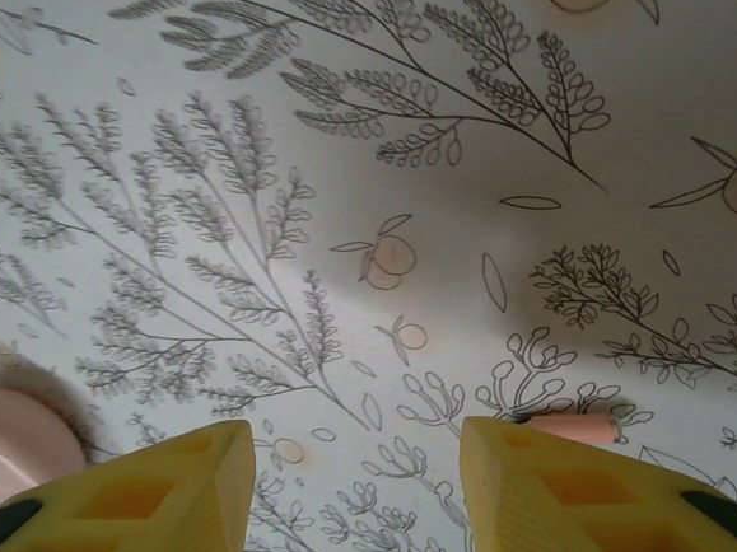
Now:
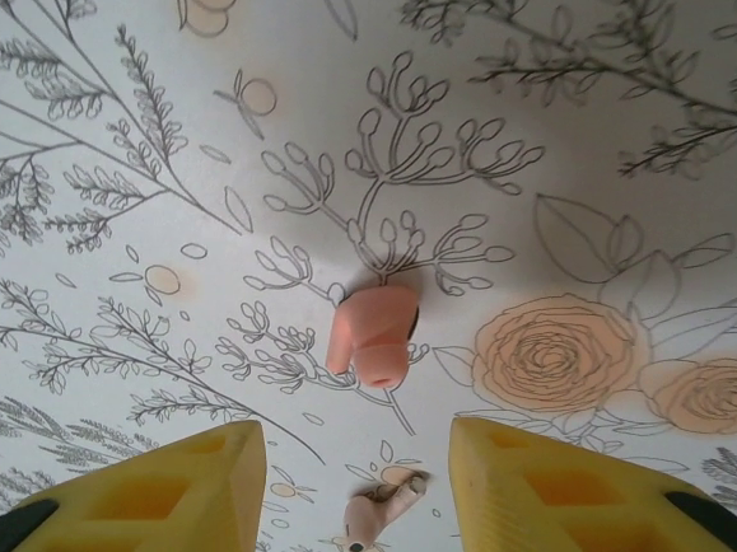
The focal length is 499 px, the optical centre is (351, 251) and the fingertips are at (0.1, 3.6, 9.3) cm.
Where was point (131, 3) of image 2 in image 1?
[324, 257]
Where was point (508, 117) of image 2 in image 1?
[624, 386]
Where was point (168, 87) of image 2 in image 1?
[337, 316]
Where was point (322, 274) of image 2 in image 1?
[435, 472]
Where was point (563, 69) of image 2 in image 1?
[677, 360]
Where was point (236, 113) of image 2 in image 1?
[389, 344]
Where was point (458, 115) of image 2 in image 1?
[581, 377]
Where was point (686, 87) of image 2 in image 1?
out of view
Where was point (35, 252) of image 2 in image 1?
[182, 409]
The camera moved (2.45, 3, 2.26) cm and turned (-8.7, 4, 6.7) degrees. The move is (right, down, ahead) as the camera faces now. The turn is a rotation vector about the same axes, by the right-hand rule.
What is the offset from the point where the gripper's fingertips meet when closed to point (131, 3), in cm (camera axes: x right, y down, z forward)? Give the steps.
In image 1: (324, 257)
Lens distortion: small
Without the rotation = (324, 257) rotated by (8.7, -4, -6.7) degrees = (285, 186)
Disparity in y = 186 - 3 = 183 px
Pixels from centre = 186 - 251 = -65 px
Depth = (focal length * move down - pixels from centre * move ahead) / disparity = (499 * 3 - (-65) * 2.26) / 183 = (1497 - (-146.9)) / 183 = 1643.9 / 183 = 9.0 cm
Right of the camera = (x - centre x) * depth / focal length = (131 - 351) * 9.0 / 499 = -4.0 cm
Down from the camera = (y - centre y) * depth / focal length = (3 - 251) * 9.0 / 499 = -4.5 cm
Offset = (right, down, depth) - fingertips = (-4.0, -4.5, 9.0) - (0.1, 3.6, 9.3) = (-4.1, -8.1, -0.3) cm
Is that point where the fingertips would close? no
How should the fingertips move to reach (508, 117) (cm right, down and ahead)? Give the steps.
In image 1: (624, 386)
Lens distortion: small
Without the rotation = (624, 386) rotated by (8.7, -4, -6.7) degrees = (583, 276)
Disparity in y = 276 - 117 = 159 px
Pixels from centre = 276 - 251 = 25 px
Depth = (focal length * move down - pixels from centre * move ahead) / disparity = (499 * 3 - 25 * 2.26) / 159 = (1497 - 56.5) / 159 = 1440.5 / 159 = 9.1 cm
Right of the camera = (x - centre x) * depth / focal length = (508 - 351) * 9.1 / 499 = 2.9 cm
Down from the camera = (y - centre y) * depth / focal length = (117 - 251) * 9.1 / 499 = -2.4 cm
Offset = (right, down, depth) - fingertips = (2.9, -2.4, 9.1) - (0.1, 3.6, 9.3) = (2.8, -6.0, -0.2) cm
Is that point where the fingertips would close? no
